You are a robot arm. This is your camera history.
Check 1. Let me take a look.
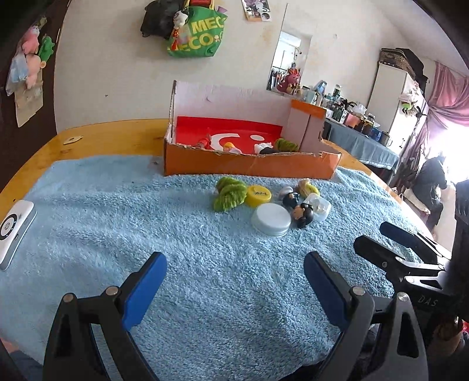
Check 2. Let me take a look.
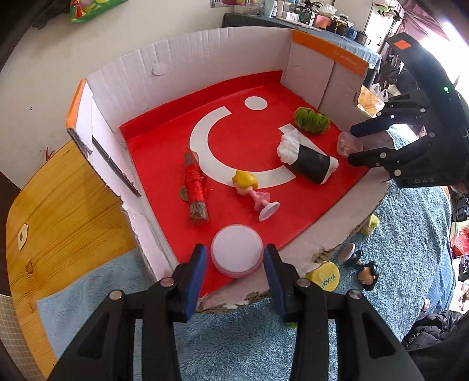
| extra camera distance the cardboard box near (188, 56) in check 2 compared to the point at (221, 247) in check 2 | 2.3 cm |
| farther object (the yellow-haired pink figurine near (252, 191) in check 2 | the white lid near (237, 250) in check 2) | the yellow-haired pink figurine |
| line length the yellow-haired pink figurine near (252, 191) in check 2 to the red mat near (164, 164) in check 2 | 10.0 cm |
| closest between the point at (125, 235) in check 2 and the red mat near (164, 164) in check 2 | the point at (125, 235) in check 2 |
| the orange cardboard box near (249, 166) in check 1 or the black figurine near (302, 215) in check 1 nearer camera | the black figurine |
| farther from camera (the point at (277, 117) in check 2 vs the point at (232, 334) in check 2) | the point at (277, 117) in check 2 |
